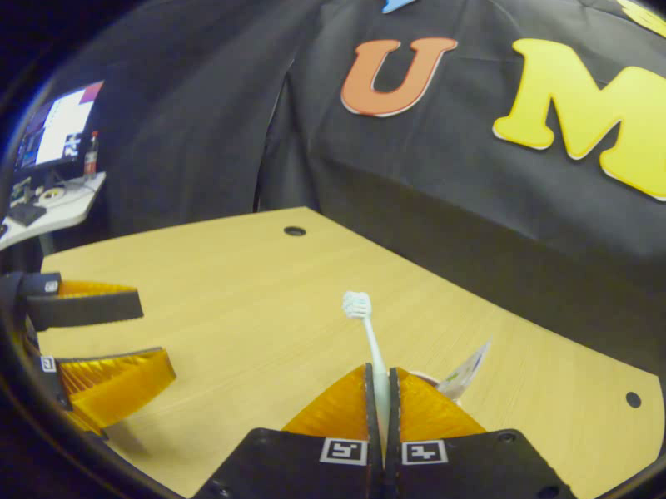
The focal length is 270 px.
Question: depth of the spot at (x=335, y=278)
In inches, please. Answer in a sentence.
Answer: The range from the camera to the spot at (x=335, y=278) is 19.9 in.

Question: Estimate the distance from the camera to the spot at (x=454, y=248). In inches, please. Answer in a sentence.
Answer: From the viewpoint of this photo, the spot at (x=454, y=248) is 20.0 in away.

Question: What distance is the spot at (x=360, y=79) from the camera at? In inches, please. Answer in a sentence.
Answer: The distance between the lens and the spot at (x=360, y=79) is 24.3 in.

